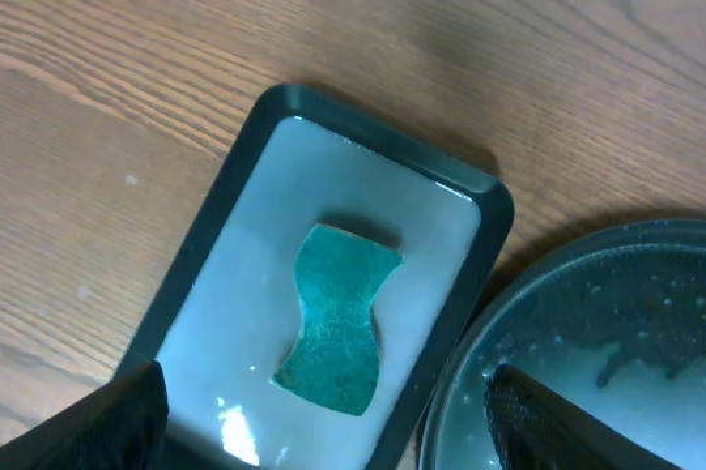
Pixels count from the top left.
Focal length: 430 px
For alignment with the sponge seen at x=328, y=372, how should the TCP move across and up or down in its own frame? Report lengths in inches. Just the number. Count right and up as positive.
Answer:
0.1, -5.1
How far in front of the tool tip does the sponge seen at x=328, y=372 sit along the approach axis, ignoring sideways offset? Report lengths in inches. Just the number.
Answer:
5.4
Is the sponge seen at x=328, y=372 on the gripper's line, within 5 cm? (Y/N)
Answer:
N.
